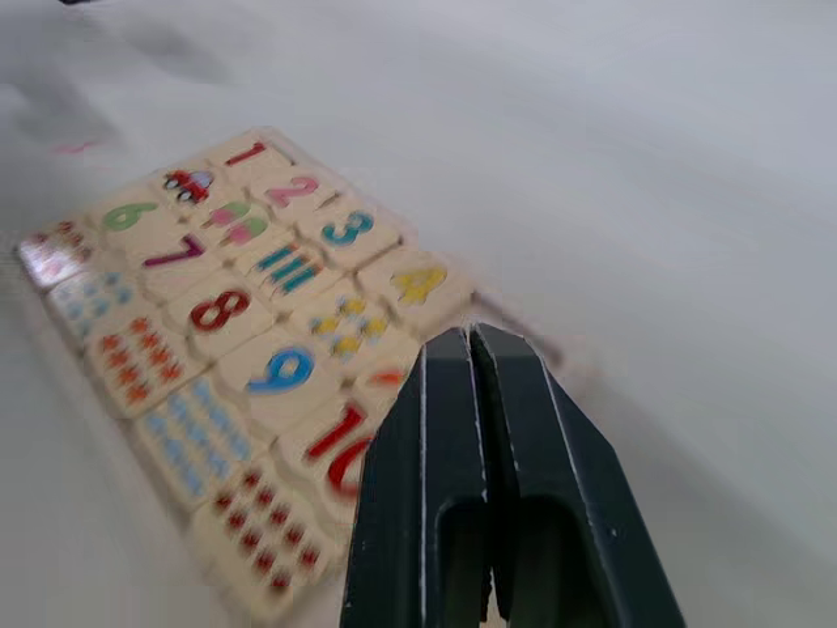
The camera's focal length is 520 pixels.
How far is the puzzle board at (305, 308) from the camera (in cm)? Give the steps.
Physical size ~ 12.4 cm
Opposite edges: (142, 469), (397, 220)
Apparent size = sqrt((397 - 142)**2 + (469 - 220)**2) = 356 px
Distance = focal length * physical size / apparent size = 520 * 12.4 / 356 = 18.1 cm
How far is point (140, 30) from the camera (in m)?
0.34
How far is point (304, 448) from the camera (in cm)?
14.4
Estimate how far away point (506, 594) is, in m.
0.07
